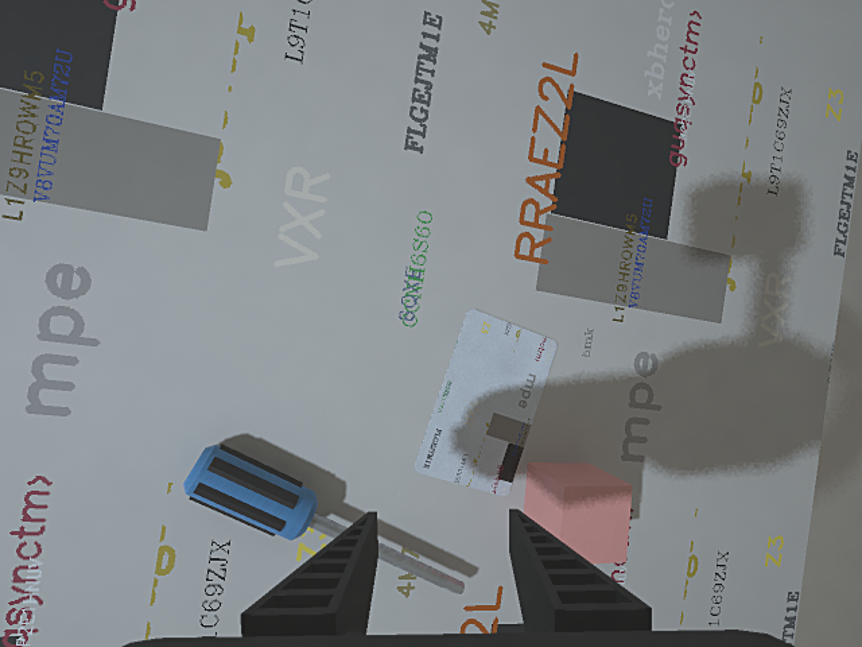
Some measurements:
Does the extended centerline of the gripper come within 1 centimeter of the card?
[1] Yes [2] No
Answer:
[2] No
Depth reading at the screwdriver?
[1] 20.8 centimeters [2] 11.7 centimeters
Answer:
[1] 20.8 centimeters
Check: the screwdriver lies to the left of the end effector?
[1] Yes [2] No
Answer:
[1] Yes
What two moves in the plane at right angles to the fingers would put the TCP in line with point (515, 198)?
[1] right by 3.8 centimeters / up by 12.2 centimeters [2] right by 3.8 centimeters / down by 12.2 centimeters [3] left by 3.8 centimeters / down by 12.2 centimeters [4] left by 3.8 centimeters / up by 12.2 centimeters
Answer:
[1] right by 3.8 centimeters / up by 12.2 centimeters
